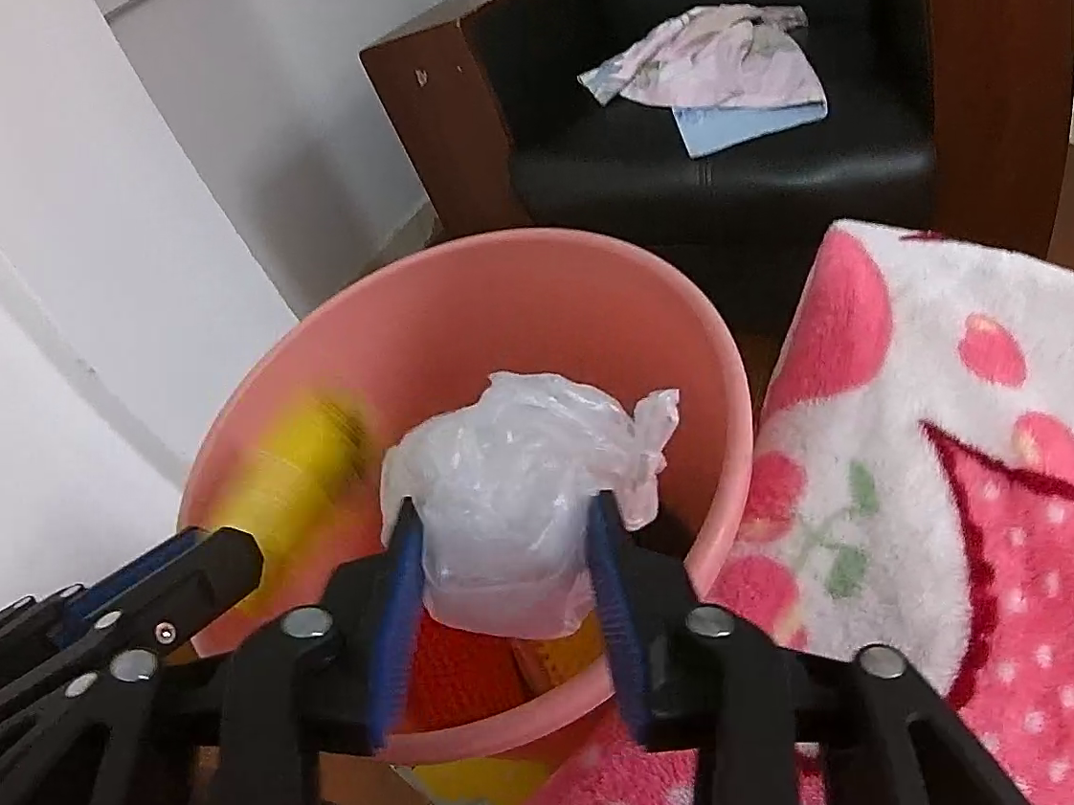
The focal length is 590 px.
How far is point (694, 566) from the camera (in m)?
0.134
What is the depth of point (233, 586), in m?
0.134
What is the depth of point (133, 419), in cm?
75.2
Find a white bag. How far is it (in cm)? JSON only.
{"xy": [501, 479], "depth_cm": 12.0}
